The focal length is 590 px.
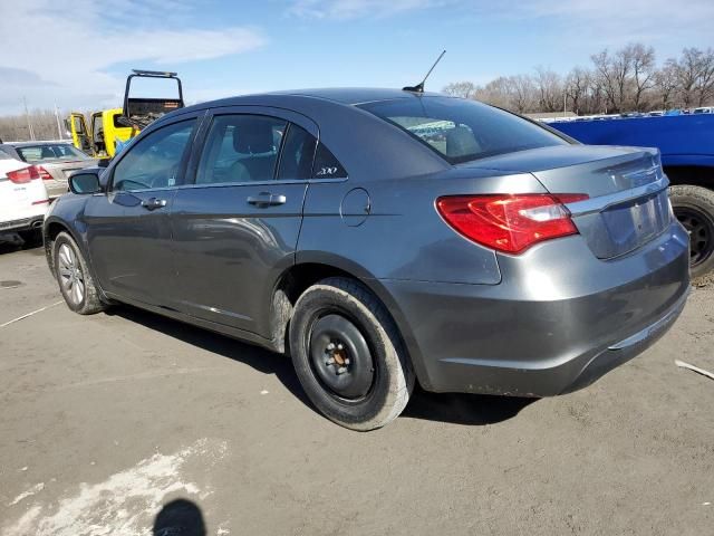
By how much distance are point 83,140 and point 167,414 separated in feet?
60.4

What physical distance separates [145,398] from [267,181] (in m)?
1.53

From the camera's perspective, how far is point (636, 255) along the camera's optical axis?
101 inches

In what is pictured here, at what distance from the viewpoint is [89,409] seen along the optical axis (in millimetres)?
3492

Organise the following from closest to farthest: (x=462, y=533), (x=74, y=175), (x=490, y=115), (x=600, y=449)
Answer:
(x=462, y=533) → (x=600, y=449) → (x=490, y=115) → (x=74, y=175)

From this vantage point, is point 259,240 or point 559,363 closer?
point 559,363

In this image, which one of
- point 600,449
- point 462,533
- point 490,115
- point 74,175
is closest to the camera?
point 462,533

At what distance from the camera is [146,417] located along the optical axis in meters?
3.35

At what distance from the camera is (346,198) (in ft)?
9.07

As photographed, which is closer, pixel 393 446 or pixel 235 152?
pixel 393 446

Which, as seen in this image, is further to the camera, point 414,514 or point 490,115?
point 490,115

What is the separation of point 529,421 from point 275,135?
2030 millimetres

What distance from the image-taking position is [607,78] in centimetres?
6469

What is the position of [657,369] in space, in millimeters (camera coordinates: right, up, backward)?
(1771, -595, -3498)

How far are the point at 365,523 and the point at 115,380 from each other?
222 centimetres

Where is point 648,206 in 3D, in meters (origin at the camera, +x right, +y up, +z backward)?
(1.36, 0.29, -2.77)

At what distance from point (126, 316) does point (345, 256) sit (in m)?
3.23

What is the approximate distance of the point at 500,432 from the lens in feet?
9.70

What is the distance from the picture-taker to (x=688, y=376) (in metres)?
3.39

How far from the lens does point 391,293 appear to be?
2.58m

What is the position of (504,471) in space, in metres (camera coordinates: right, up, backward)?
(0.66, -0.91, -2.64)

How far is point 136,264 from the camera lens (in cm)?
414

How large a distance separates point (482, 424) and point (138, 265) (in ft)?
8.36
